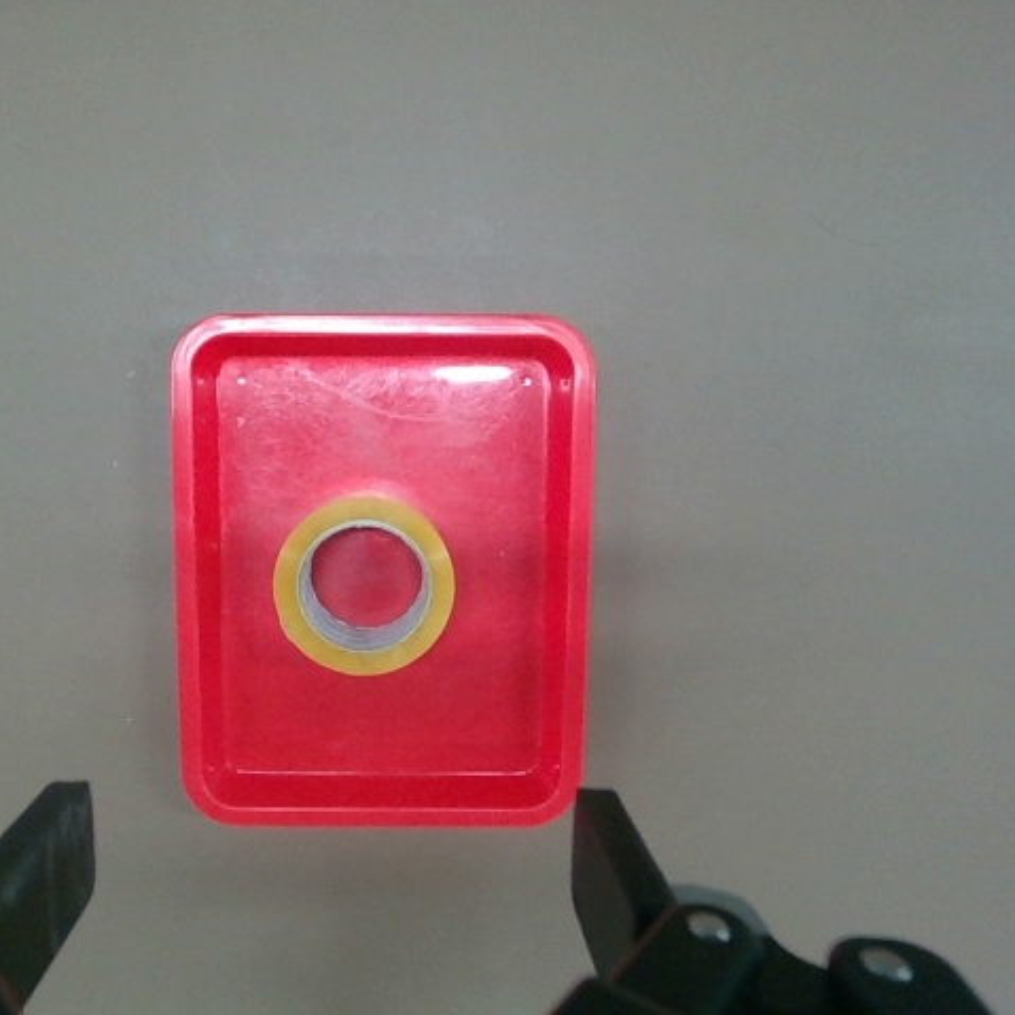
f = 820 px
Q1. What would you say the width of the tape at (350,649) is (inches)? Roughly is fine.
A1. 4in.

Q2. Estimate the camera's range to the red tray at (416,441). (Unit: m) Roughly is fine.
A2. 0.54m.

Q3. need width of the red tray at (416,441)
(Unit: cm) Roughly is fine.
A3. 26cm.

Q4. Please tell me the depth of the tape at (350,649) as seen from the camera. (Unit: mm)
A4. 507mm.

